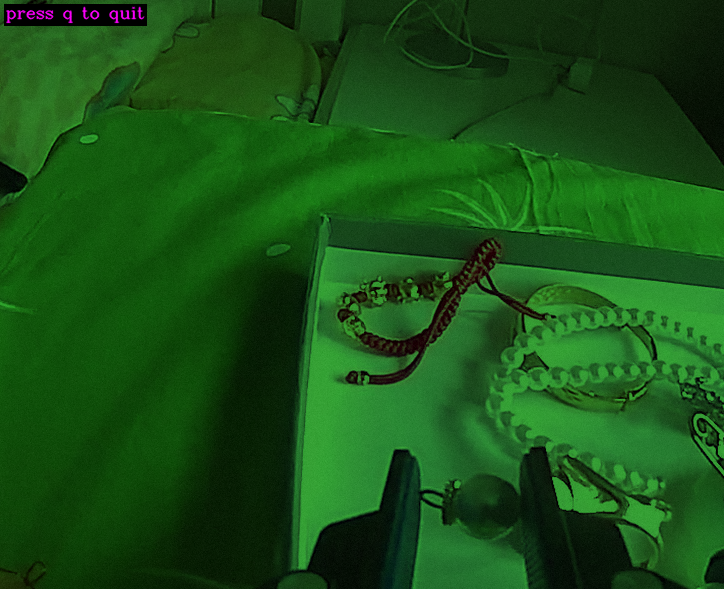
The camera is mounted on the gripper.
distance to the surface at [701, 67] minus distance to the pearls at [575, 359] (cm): 67.8
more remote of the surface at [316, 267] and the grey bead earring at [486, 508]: surface at [316, 267]
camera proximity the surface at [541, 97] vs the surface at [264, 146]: surface at [264, 146]
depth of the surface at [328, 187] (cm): 29.7
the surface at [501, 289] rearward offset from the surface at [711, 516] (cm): 8.0
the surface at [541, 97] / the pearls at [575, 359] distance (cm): 63.1
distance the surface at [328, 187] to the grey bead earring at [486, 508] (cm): 20.7
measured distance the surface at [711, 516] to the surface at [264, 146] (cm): 26.8
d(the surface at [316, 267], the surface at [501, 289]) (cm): 7.7
